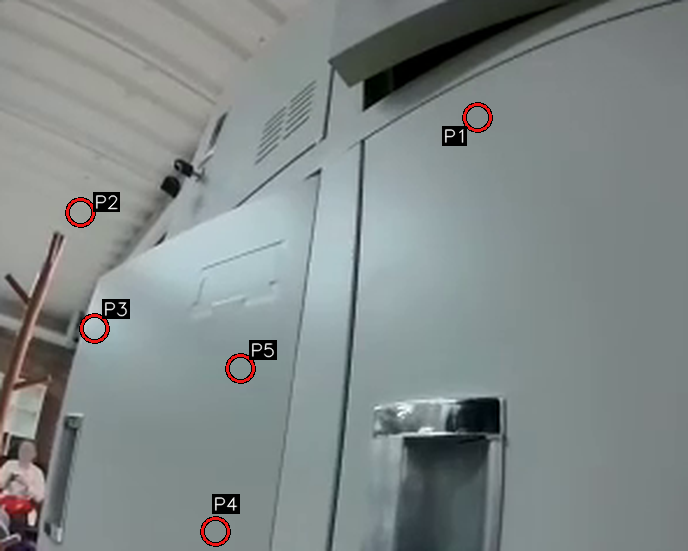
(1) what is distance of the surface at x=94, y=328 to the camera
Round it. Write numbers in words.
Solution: Twenty-seven centimetres.
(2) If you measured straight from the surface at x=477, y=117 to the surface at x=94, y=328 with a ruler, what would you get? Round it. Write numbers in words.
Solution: Thirty-two centimetres.
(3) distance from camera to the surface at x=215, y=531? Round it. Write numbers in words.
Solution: Twelve centimetres.
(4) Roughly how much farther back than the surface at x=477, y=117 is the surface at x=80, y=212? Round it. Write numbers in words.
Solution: Two hundred twenty centimetres.
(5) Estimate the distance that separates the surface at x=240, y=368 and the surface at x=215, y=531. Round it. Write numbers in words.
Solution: Eight centimetres.
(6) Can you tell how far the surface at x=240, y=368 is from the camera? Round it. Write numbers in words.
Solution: Seventeen centimetres.
